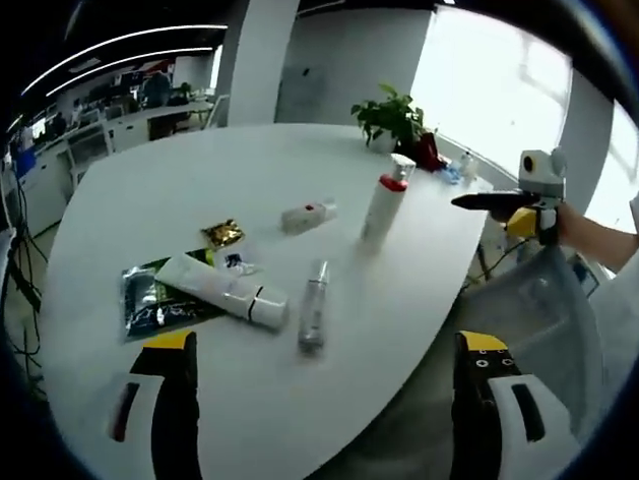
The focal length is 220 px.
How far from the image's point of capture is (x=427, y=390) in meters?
0.193

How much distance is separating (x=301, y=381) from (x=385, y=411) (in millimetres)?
102

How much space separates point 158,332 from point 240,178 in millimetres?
414

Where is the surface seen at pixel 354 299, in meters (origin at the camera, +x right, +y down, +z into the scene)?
(0.048, 0.082, 0.288)

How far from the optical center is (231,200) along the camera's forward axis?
420mm

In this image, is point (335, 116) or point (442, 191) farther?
point (335, 116)

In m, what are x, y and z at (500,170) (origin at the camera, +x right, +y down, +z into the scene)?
(1.821, -0.704, 1.507)

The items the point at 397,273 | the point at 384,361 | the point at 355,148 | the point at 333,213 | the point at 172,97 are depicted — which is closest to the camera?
the point at 384,361

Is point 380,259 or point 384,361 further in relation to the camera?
point 380,259

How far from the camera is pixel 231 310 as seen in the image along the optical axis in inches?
8.83

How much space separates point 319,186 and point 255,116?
273.8cm

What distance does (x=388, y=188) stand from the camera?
302 millimetres

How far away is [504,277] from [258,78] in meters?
3.136

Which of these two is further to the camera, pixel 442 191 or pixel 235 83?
pixel 235 83

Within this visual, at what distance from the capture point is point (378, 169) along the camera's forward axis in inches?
29.87

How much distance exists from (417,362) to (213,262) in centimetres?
31.0

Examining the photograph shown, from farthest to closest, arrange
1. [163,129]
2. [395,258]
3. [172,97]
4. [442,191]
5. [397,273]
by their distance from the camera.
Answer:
1. [163,129]
2. [172,97]
3. [442,191]
4. [395,258]
5. [397,273]

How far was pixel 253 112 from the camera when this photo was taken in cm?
249.7

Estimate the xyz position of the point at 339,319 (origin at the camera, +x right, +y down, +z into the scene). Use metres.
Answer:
(0.025, 0.101, 0.258)

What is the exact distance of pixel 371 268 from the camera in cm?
34.1

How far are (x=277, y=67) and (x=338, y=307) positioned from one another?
3.215m

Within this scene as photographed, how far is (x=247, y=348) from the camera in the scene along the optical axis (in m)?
0.207

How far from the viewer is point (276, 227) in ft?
1.246
